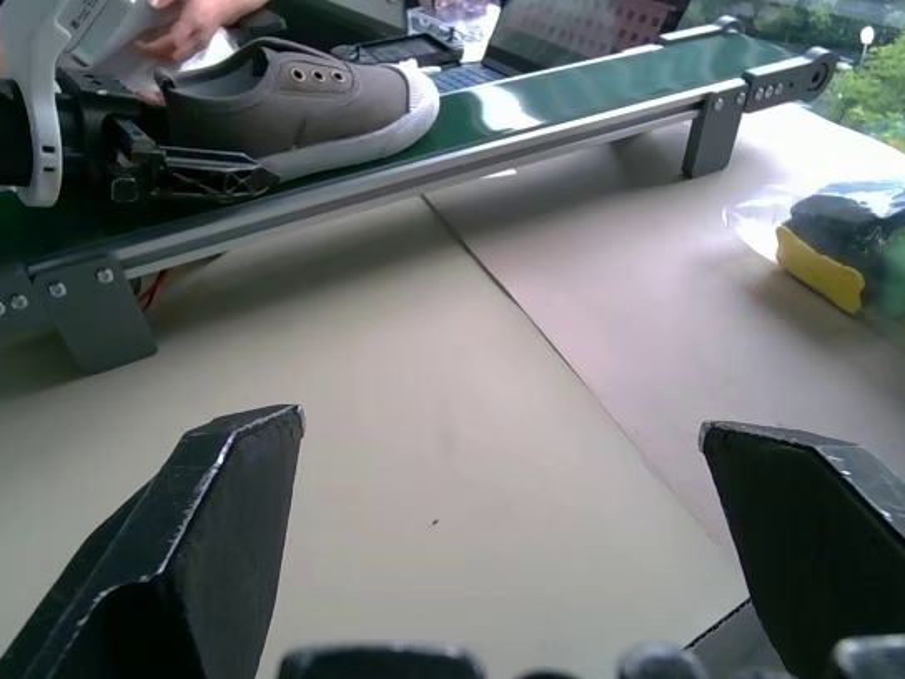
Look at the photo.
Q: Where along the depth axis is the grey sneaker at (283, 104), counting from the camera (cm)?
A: 34.8
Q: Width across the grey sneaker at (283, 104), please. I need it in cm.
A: 6.9
